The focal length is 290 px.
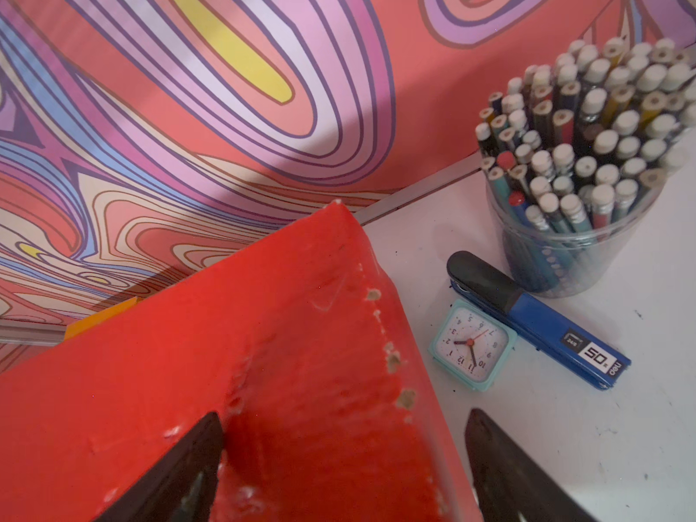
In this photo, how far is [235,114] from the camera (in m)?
0.29

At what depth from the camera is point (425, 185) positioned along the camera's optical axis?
387 mm

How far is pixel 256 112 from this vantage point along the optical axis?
28.8 centimetres

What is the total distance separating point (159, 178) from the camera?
0.33 metres

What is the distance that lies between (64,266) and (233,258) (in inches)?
19.73

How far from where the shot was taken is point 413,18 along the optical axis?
23.9 cm

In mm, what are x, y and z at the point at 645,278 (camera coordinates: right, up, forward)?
(251, -14, 247)

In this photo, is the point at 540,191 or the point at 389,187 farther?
the point at 389,187

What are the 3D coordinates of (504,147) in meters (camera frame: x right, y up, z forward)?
(0.078, 0.053, 0.146)

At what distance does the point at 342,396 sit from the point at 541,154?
0.424 feet

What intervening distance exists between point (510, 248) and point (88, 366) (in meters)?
0.25

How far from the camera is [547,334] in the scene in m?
0.23

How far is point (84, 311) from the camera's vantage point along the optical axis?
56.5 centimetres

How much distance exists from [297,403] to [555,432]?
0.26 m

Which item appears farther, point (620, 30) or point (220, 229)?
point (220, 229)

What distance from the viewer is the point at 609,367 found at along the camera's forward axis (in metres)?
0.22

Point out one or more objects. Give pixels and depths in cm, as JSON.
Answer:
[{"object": "pencil jar", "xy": [575, 235], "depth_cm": 15.2}]

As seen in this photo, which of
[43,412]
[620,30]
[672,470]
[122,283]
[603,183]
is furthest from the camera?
[122,283]
